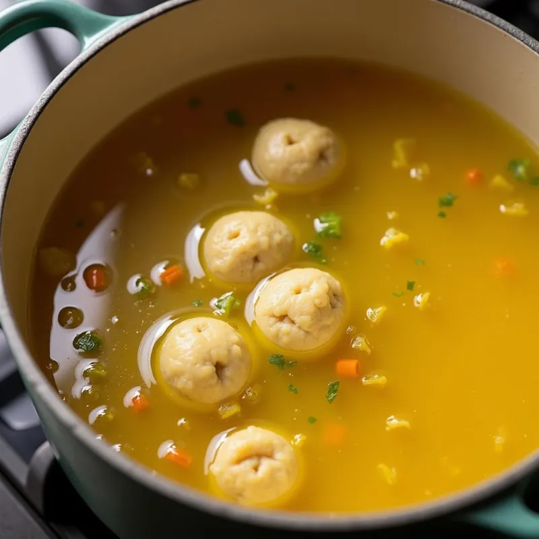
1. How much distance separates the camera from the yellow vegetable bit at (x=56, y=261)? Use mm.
About 498 mm.
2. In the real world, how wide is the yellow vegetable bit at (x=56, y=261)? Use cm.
I'd say 1.7 cm.
